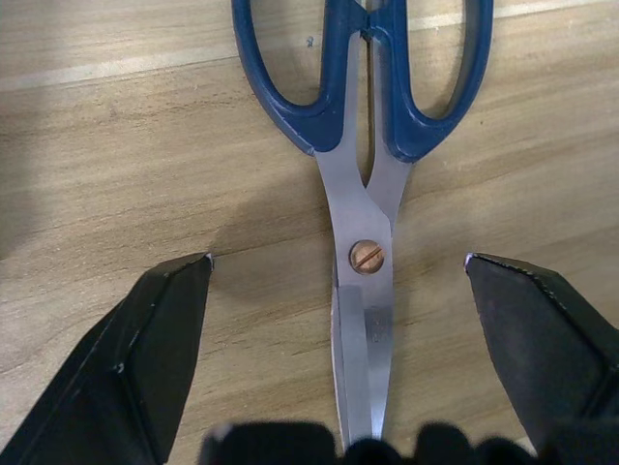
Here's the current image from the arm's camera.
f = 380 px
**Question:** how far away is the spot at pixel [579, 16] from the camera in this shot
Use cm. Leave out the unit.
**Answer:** 12.8

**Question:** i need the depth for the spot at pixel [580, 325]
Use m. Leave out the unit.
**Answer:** 0.066

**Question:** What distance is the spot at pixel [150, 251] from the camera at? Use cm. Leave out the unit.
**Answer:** 10.8

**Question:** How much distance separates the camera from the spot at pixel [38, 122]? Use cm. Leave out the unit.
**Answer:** 9.9

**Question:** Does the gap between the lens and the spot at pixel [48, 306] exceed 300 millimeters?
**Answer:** no

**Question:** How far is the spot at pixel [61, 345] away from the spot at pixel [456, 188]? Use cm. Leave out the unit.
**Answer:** 12.8

